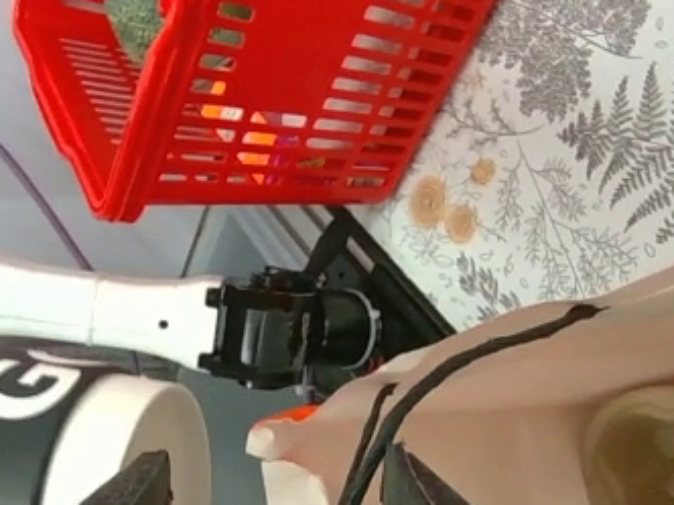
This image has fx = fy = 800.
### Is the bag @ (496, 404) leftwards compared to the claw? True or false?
false

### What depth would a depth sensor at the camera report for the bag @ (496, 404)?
36.5 cm, roughly.

